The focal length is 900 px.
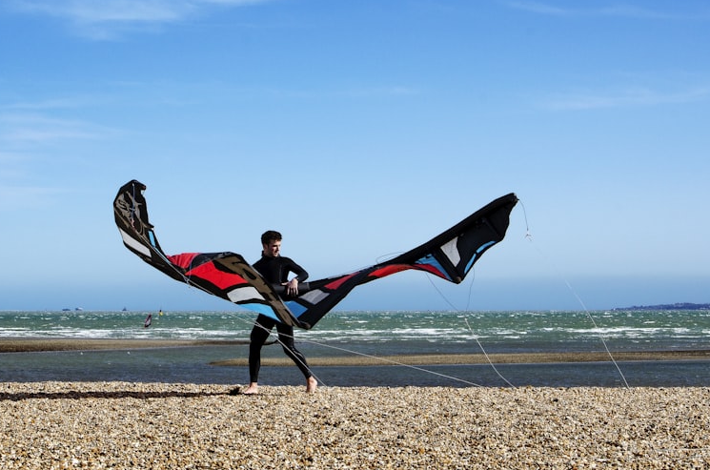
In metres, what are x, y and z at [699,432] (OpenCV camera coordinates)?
(4.22, 2.41, 10.97)

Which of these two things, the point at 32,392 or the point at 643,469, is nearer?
the point at 643,469

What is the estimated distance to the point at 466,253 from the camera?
12.3 meters

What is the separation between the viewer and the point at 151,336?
54.6 m

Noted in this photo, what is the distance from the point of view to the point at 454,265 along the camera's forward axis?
488 inches

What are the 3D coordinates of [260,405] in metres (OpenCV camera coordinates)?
(-1.31, 2.38, 12.50)

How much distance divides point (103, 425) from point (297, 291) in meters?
3.22

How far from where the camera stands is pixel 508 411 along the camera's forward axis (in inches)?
475

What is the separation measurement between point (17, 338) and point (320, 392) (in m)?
38.0

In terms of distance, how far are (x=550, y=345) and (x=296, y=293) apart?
29.9 metres

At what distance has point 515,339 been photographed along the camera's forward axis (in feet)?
155

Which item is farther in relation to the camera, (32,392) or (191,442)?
(32,392)

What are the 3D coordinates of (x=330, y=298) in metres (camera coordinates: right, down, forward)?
(-0.35, 0.90, 12.65)

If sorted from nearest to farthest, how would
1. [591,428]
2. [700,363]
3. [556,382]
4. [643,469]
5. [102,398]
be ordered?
[643,469] < [591,428] < [102,398] < [556,382] < [700,363]

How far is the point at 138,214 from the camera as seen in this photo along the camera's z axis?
11.7 m

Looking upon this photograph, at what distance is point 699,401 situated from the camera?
532 inches

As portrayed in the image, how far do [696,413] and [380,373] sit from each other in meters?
11.5

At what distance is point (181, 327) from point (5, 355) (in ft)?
127

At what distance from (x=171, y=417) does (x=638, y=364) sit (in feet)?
66.5

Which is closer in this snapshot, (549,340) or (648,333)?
(549,340)

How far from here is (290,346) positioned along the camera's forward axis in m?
13.4

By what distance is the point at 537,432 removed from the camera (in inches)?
423

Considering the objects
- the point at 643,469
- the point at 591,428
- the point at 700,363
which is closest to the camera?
the point at 643,469
